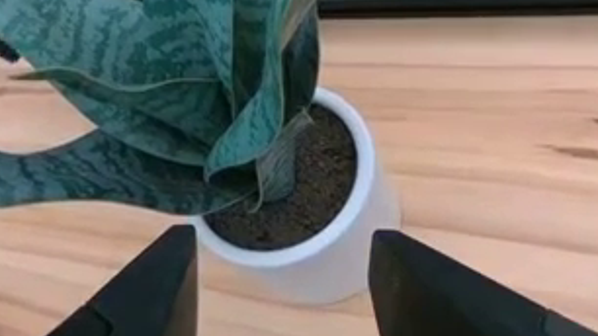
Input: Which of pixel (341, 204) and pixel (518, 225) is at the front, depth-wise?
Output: Pixel (341, 204) is closer.
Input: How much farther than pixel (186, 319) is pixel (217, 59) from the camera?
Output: by 13.8 centimeters
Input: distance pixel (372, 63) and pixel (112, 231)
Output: 19.7 centimeters or so.
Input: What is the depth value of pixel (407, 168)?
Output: The depth is 36.3 centimeters.
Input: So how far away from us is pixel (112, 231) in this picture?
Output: I'd say 40.6 centimeters.
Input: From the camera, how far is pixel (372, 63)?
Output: 39.8 centimeters.
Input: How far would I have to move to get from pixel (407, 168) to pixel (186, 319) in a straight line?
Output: About 28.9 centimeters, straight-line.
